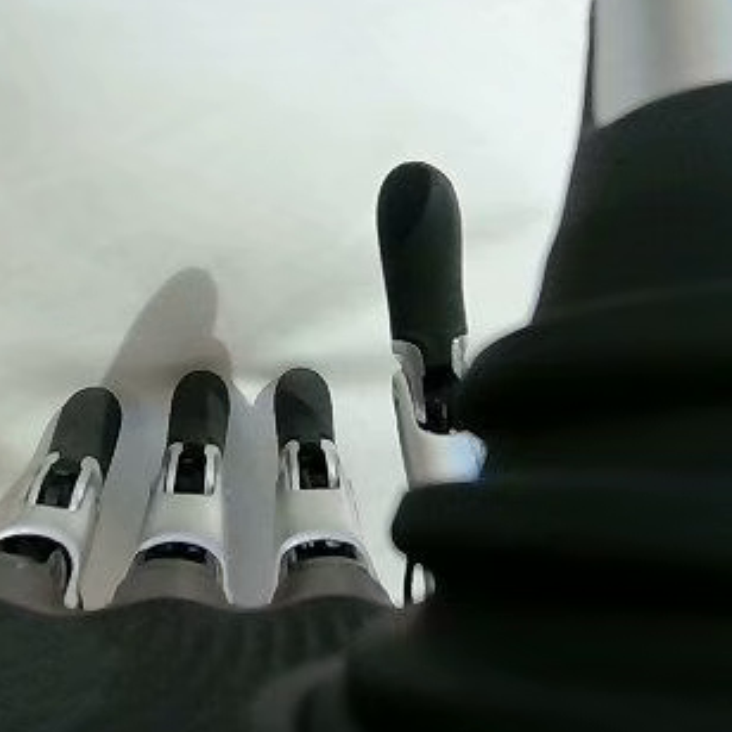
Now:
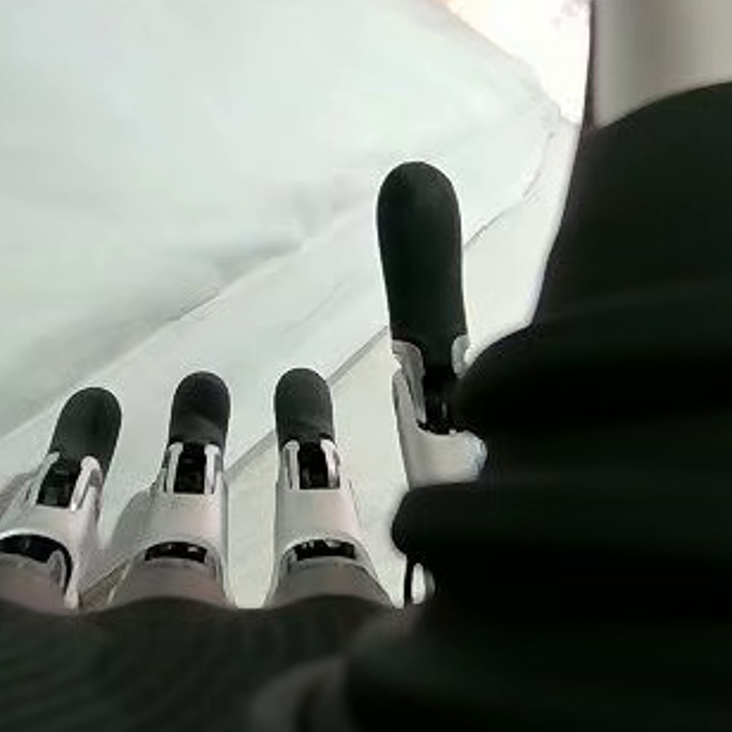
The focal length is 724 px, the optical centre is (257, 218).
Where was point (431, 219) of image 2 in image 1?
on the gripper
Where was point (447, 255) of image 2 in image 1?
on the gripper
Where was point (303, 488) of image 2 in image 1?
on the gripper
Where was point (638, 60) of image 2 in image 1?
on the gripper
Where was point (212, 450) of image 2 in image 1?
on the gripper
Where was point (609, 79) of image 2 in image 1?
on the gripper
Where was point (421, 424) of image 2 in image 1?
on the gripper
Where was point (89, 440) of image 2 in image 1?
on the gripper
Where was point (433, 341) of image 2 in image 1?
on the gripper
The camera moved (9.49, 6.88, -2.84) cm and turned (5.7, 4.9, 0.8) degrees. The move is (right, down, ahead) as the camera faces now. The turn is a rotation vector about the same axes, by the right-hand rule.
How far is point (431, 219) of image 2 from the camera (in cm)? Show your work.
Match in image 1: it moves with the camera, so can't triangulate
Estimated depth: about 10.7 cm
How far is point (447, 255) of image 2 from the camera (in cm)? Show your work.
Match in image 1: it moves with the camera, so can't triangulate
Estimated depth: about 10.8 cm
